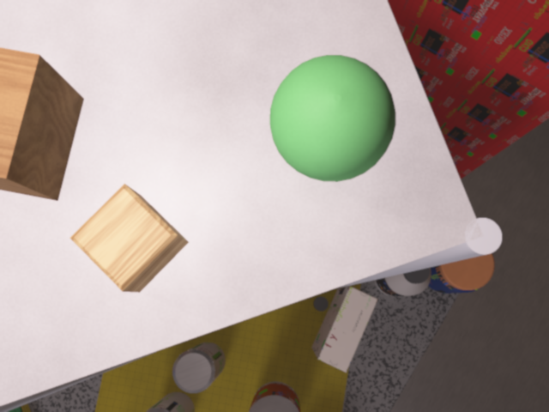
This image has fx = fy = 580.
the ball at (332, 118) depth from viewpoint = 17.7 cm
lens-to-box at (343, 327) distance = 68.6 cm
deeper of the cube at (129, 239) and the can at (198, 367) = The can
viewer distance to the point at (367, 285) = 86.3 cm
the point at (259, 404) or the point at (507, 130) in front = The point at (259, 404)
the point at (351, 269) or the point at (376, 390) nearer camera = The point at (351, 269)
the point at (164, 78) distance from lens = 22.4 cm
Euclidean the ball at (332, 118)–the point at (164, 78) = 8.0 cm
